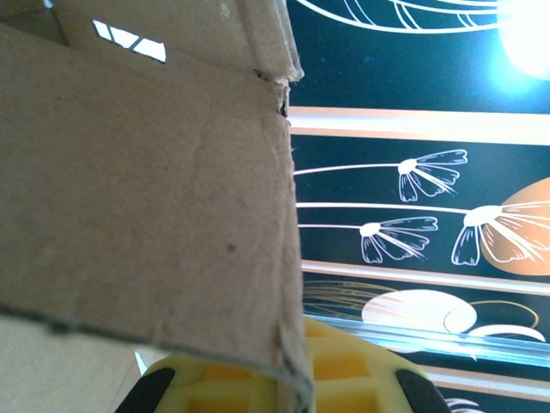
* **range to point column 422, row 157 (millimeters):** 460
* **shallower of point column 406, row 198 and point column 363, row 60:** point column 363, row 60
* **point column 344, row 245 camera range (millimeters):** 635
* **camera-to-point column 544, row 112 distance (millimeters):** 388
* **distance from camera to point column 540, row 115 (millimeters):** 392
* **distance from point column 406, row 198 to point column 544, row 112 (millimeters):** 195
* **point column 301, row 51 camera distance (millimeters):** 379
